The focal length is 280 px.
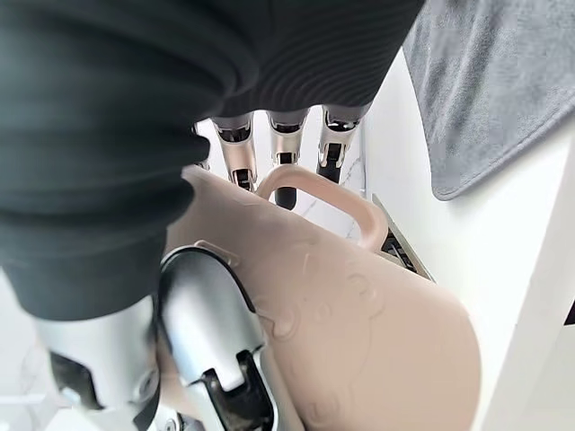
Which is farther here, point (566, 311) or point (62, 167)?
point (566, 311)

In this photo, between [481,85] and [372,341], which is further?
[481,85]

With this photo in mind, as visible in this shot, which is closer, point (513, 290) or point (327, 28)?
point (327, 28)

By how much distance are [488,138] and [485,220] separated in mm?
66

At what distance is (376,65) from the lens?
0.252 ft

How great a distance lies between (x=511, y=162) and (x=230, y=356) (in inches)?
9.00

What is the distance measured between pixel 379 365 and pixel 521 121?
0.616 ft

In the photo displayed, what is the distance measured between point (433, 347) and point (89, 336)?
116 mm

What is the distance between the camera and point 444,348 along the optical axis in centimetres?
11.1

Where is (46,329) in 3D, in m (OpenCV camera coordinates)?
(-0.051, 0.023, 0.063)

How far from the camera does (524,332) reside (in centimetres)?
23.9

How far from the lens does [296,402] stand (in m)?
0.098

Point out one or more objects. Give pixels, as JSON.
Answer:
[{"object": "handle", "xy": [310, 184]}]

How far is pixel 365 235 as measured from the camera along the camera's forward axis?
0.151m

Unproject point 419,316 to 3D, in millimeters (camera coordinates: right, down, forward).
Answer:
(58, 35, 113)

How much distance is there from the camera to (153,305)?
76 millimetres

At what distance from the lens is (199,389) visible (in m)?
0.079

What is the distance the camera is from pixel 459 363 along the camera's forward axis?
110 mm
